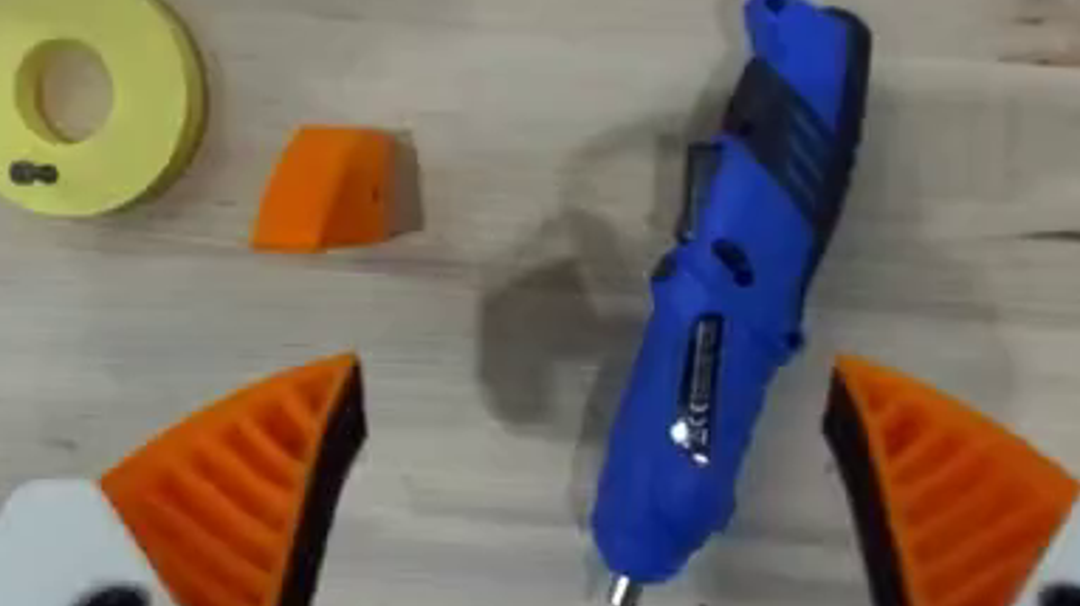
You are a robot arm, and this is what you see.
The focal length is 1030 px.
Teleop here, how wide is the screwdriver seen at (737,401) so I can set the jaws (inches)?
2.1

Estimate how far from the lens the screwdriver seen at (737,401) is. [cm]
34.3

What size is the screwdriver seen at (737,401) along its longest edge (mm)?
203

